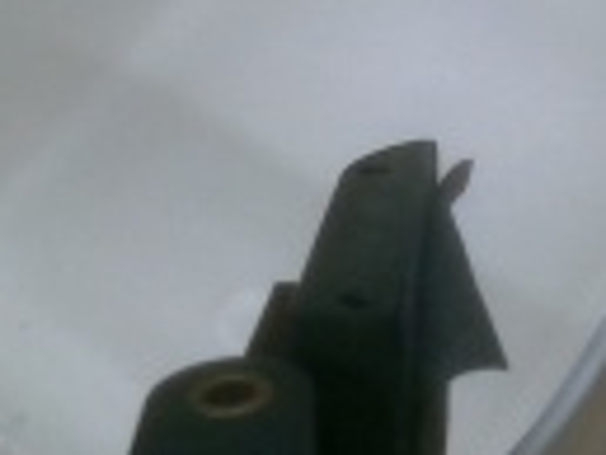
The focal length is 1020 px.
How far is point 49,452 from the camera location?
24.9 cm

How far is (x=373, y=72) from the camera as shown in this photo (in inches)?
10.90

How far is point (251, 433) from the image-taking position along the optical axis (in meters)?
0.067

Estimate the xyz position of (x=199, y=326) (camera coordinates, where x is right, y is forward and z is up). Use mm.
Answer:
(-23, 255, -23)

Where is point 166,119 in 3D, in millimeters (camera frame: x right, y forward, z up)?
(-35, 281, 29)

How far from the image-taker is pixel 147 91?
0.287 meters

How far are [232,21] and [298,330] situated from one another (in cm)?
22.7

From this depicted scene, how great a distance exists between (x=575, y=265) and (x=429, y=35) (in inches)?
3.08

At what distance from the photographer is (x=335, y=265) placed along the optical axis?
82 millimetres

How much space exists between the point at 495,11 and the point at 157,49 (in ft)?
0.311

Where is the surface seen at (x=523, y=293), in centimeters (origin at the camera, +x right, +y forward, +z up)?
(5.4, 24.3, -1.6)

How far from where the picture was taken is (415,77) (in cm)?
27.3

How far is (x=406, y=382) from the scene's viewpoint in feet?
0.246

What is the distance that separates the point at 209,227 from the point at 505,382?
84 mm

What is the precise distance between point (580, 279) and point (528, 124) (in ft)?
0.148

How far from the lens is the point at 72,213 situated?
27.5 cm

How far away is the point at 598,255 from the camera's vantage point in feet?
0.799
